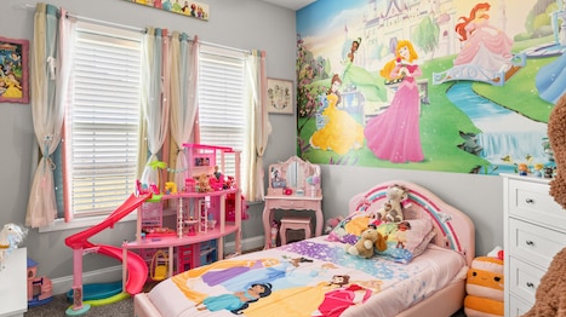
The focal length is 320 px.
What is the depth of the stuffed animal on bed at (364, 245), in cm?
262.9
